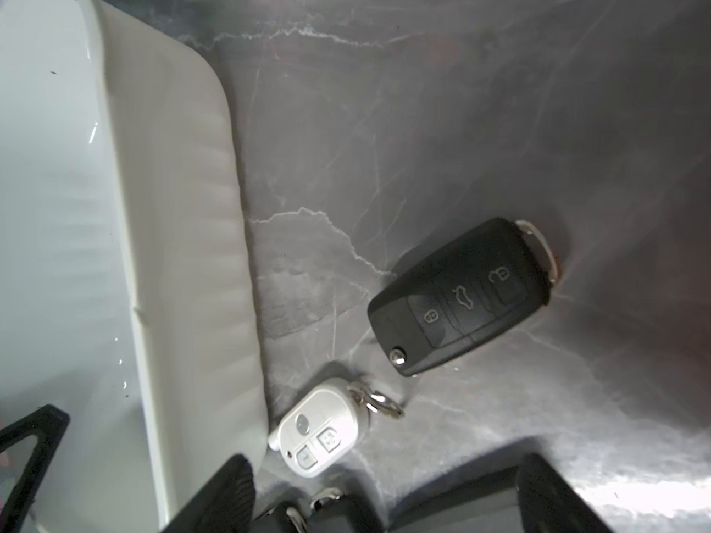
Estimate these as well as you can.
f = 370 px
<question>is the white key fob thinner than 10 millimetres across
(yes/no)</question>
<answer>No</answer>
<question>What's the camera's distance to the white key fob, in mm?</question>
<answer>Its depth is about 165 millimetres.</answer>
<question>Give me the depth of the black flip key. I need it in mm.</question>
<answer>Roughly 125 millimetres.</answer>
